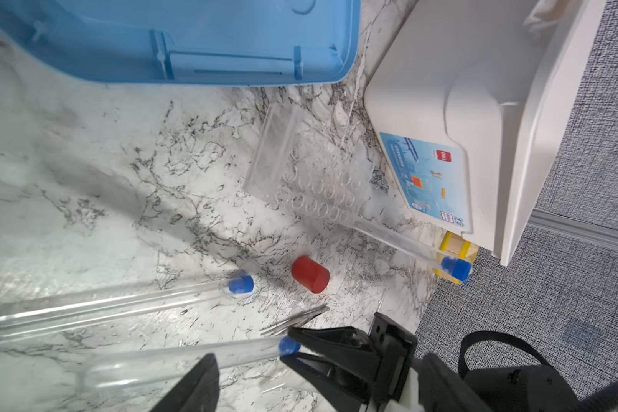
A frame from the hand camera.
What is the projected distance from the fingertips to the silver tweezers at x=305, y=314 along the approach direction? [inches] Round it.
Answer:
around 8 inches
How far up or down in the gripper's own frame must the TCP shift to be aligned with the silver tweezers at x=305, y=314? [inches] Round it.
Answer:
down: 7 inches
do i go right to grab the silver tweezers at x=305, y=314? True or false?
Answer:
false
